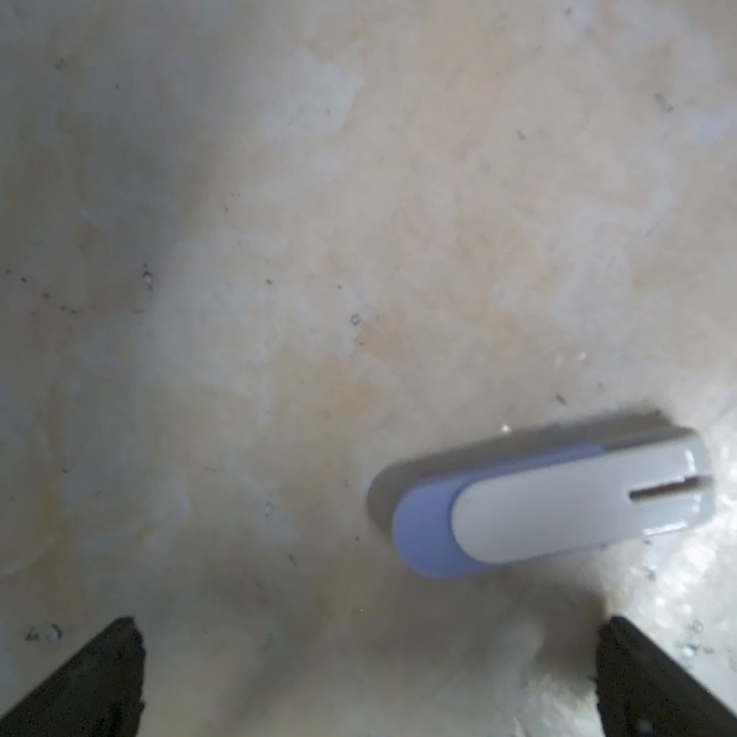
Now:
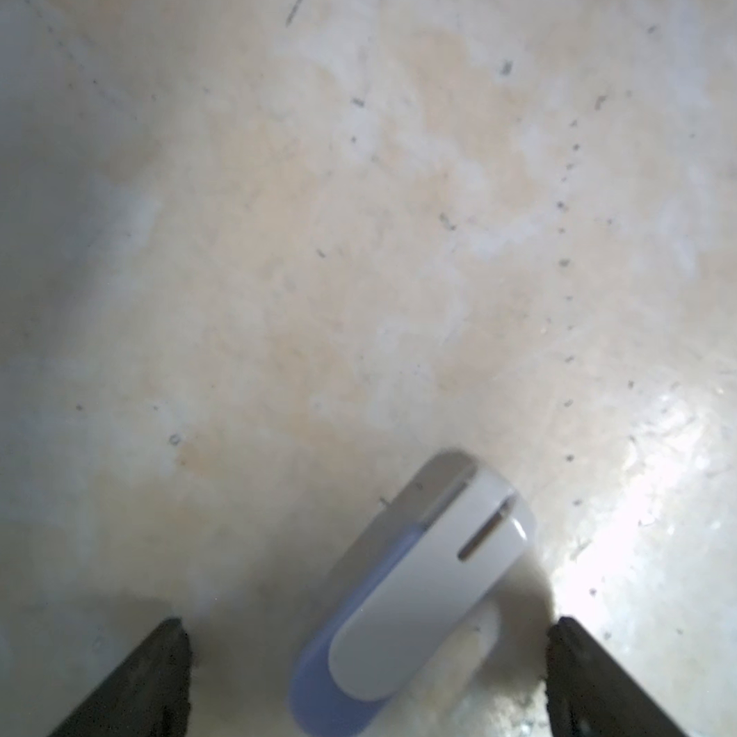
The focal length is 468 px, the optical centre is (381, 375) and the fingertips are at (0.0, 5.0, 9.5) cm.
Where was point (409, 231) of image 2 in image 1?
[620, 113]
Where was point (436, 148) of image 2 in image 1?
[661, 20]
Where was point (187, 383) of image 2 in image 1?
[372, 264]
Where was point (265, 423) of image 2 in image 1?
[445, 309]
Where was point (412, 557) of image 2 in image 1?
[581, 466]
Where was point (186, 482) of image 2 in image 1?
[363, 362]
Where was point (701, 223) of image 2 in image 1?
out of view
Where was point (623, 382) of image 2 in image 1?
out of view
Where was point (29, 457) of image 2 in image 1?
[220, 327]
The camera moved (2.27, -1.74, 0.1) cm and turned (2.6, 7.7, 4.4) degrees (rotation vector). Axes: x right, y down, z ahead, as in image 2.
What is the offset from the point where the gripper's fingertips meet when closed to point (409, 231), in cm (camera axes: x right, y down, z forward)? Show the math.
Same point in image 1: (620, 113)
Lens distortion: small
Without the rotation = (620, 113) rotated by (-2.6, -7.7, -4.4) degrees = (523, 139)
Shift in x = 523 - 409 = 114 px
Pixels from centre = 523 - 381 = 142 px
Depth = (focal length * move right - pixels from centre * move ahead) / shift = (468 * 2.27 - 142 * 0.1) / 114 = (1062.36 - 14.2) / 114 = 1048.16 / 114 = 9.2 cm
Right of the camera ~ 0.6 cm
Down from the camera ~ -2.6 cm
Offset = (right, down, depth) - fingertips = (0.6, -2.6, 9.2) - (0.0, 5.0, 9.5) = (0.6, -7.6, -0.3) cm
Would the fingertips close on that exact spot? no
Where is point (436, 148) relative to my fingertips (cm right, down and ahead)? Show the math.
Same point in image 1: (661, 20)
Lens distortion: small
Without the rotation = (661, 20) rotated by (-2.6, -7.7, -4.4) degrees = (550, 57)
Shift in x = 550 - 436 = 114 px
Pixels from centre = 550 - 381 = 169 px
Depth = (focal length * move right - pixels from centre * move ahead) / shift = (468 * 2.27 - 169 * 0.1) / 114 = (1062.36 - 16.9) / 114 = 1045.46 / 114 = 9.2 cm
Right of the camera ~ 1.1 cm
Down from the camera ~ -4.2 cm
Offset = (right, down, depth) - fingertips = (1.1, -4.2, 9.2) - (0.0, 5.0, 9.5) = (1.1, -9.2, -0.3) cm
Would the fingertips close on that exact spot? no
